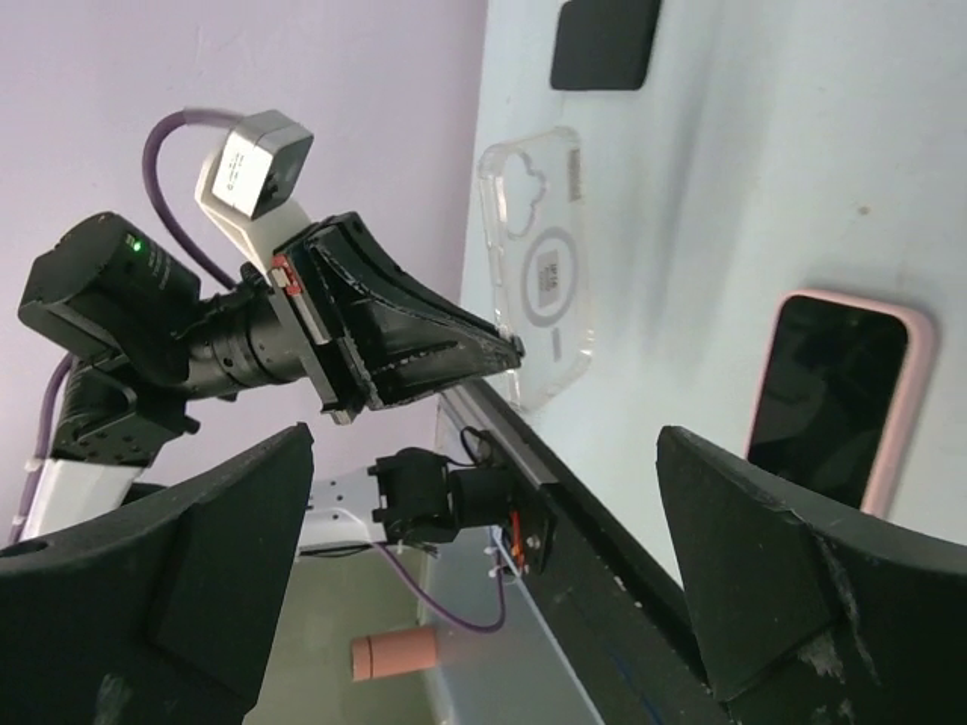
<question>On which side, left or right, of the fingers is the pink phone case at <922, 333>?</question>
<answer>right</answer>
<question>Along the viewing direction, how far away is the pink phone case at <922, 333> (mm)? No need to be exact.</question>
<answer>232</answer>
